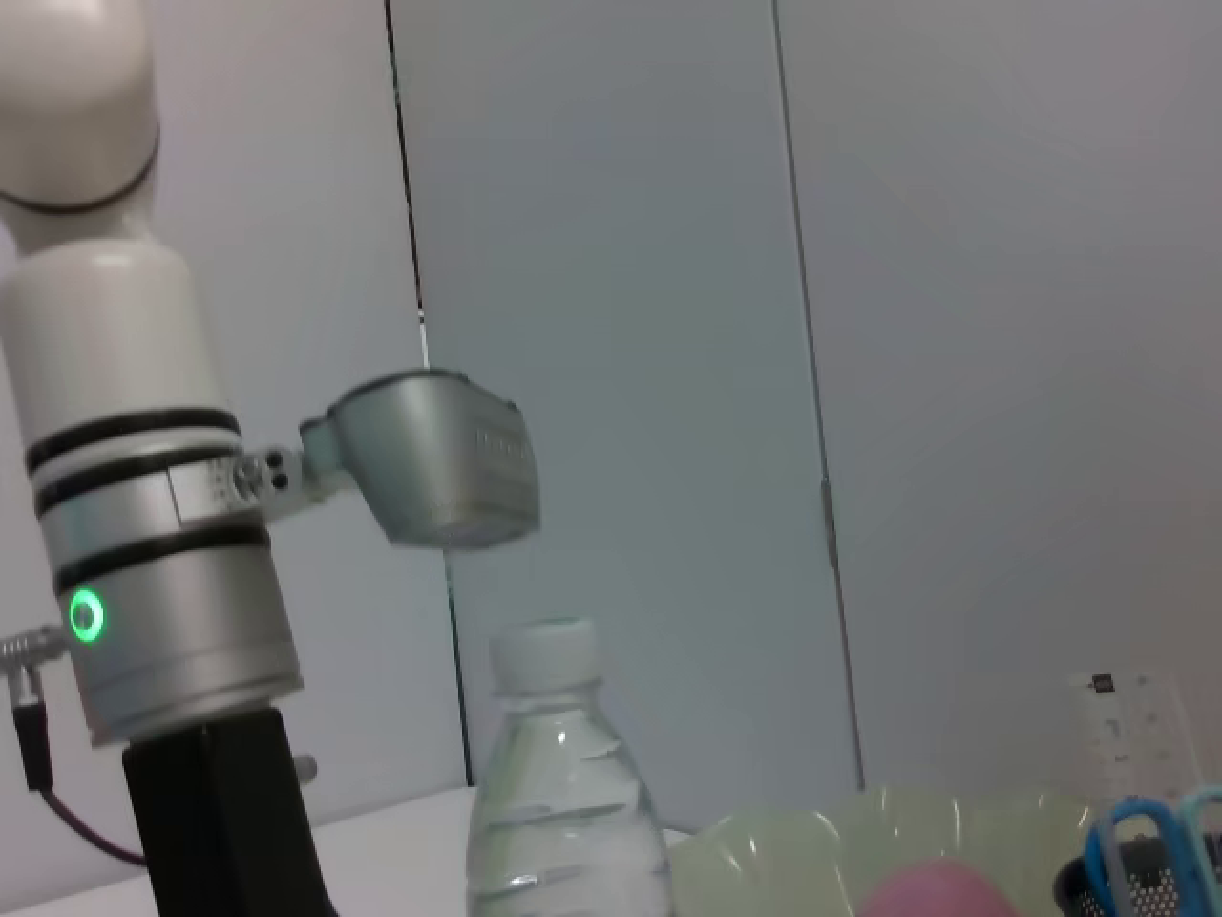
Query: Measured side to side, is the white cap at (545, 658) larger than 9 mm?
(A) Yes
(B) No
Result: (A)
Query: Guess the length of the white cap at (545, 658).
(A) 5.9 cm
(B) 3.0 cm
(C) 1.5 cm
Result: (B)
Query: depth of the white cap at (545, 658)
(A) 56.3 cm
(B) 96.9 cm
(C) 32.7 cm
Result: (C)
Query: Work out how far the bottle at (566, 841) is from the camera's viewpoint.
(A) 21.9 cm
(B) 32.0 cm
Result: (B)
